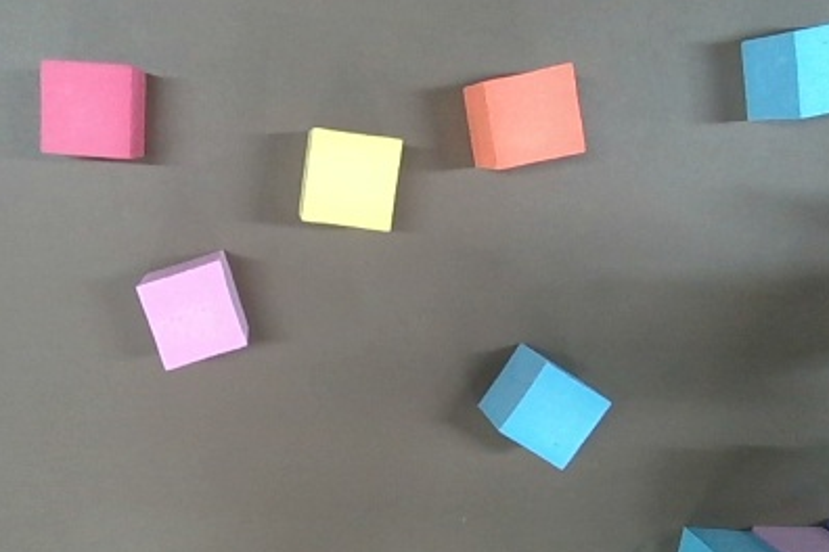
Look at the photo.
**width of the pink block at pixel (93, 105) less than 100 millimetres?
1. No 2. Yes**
2.

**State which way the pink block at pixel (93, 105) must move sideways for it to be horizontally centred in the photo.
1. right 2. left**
1.

